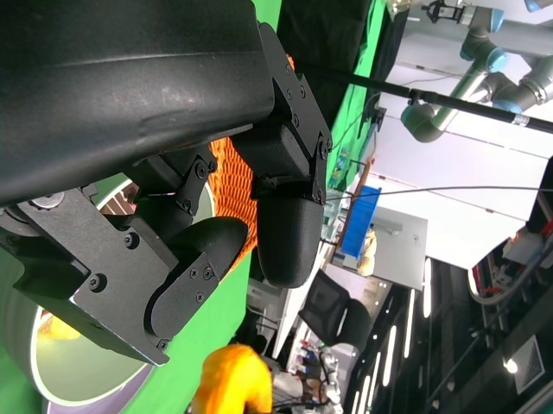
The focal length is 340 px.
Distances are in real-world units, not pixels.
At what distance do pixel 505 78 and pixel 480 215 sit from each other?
0.91 metres

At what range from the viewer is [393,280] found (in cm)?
145.6

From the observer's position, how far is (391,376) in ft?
17.11

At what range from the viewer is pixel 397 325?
5467 millimetres

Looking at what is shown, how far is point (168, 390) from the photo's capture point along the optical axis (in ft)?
2.02

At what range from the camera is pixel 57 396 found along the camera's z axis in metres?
0.21

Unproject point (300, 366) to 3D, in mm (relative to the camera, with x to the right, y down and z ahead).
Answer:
(150, 1382, 2941)

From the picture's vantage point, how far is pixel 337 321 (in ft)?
6.96

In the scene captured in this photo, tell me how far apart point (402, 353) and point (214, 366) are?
5718 mm

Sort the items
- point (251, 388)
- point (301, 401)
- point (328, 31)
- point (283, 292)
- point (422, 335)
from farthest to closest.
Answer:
1. point (422, 335)
2. point (301, 401)
3. point (283, 292)
4. point (328, 31)
5. point (251, 388)

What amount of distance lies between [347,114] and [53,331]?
33.87 inches

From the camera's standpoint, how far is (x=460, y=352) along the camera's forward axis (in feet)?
14.89

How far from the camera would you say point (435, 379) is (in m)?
4.78

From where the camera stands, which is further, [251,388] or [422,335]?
[422,335]

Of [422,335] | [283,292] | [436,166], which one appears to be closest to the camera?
[283,292]

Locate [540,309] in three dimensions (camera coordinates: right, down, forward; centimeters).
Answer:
(272.5, 106.8, 352.4)

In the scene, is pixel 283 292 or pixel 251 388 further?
pixel 283 292

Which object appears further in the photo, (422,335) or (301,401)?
(422,335)

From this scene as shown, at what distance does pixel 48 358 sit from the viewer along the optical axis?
0.827 feet

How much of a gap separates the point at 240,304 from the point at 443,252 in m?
1.97

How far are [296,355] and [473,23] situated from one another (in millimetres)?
2636

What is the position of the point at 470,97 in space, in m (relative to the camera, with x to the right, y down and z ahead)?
(0.859, -0.512, 1.530)

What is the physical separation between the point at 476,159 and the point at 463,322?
3.59 metres
